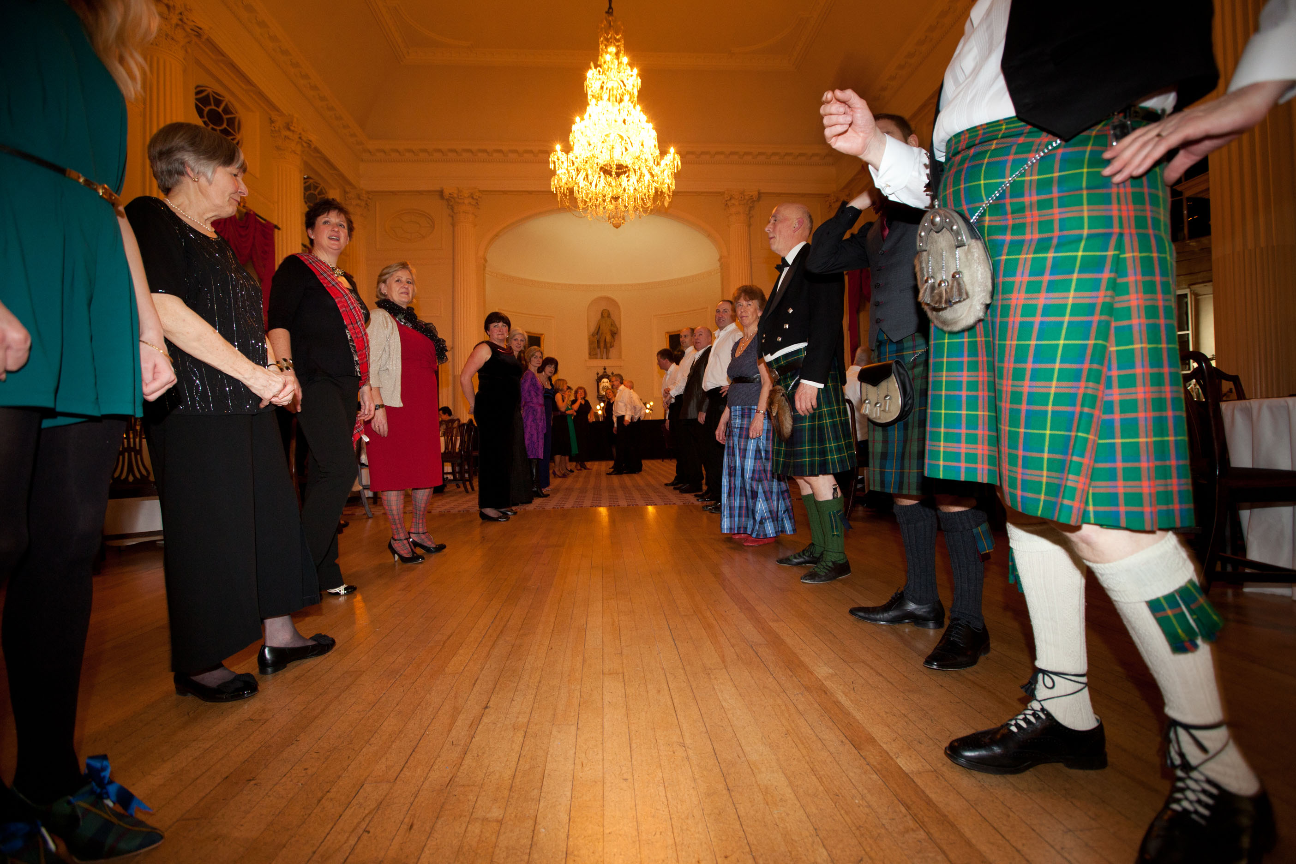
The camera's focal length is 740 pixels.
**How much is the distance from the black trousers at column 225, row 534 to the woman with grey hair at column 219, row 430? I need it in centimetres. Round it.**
26 centimetres

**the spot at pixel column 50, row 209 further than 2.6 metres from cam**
no

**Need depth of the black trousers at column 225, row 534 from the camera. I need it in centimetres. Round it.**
184 centimetres

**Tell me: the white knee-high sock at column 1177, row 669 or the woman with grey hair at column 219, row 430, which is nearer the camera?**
the white knee-high sock

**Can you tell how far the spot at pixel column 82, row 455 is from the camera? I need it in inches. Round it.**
51 inches

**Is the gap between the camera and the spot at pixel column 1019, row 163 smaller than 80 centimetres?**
no

